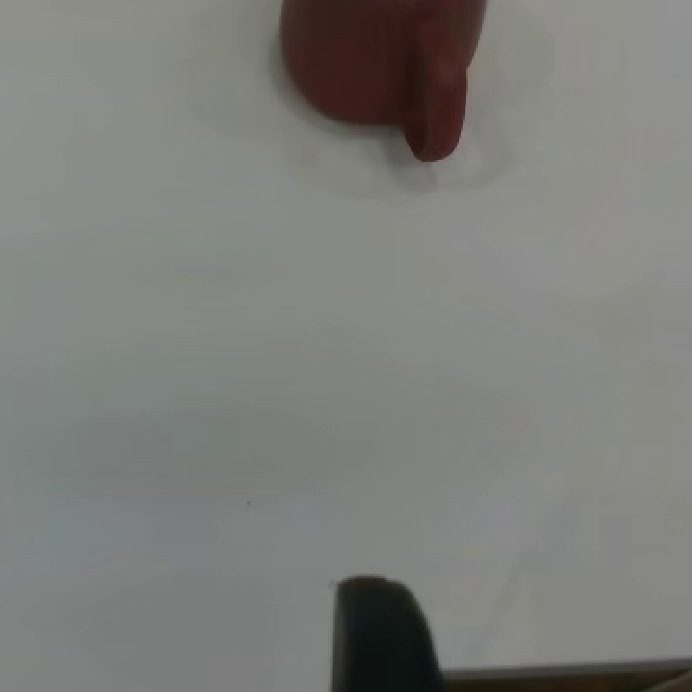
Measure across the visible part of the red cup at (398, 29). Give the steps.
Real size: about 9.2 cm
Endpoints: (282, 12), (476, 41)
Size in the image = sqrt((476 - 282)^2 + (41 - 12)^2) = 196 px
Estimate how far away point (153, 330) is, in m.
0.536
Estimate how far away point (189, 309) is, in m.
0.541
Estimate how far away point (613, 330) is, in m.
0.533
